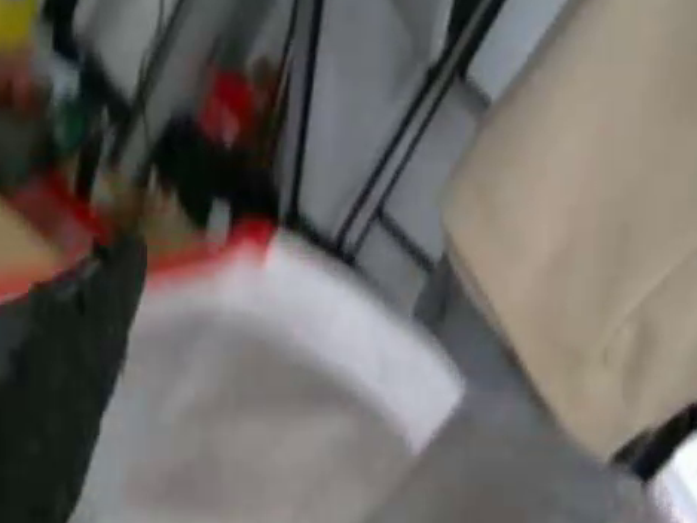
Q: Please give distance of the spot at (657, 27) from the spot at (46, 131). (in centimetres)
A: 78.6 centimetres.
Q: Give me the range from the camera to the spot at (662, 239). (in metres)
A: 0.674 metres.
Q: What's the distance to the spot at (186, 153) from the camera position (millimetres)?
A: 2072 millimetres.
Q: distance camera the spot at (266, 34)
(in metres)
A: 2.566 metres.
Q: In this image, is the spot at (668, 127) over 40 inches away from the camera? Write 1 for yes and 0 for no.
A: 0
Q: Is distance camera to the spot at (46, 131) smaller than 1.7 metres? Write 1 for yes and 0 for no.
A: 1
